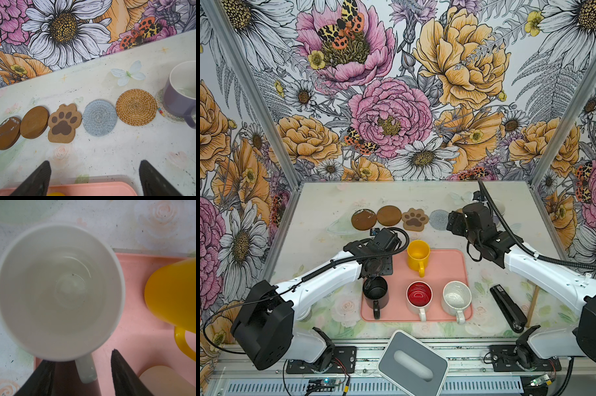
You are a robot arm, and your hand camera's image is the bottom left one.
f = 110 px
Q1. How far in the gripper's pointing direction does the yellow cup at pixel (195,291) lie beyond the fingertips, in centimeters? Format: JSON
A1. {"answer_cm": 2.2}

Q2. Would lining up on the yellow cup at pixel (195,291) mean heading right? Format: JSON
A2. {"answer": true}

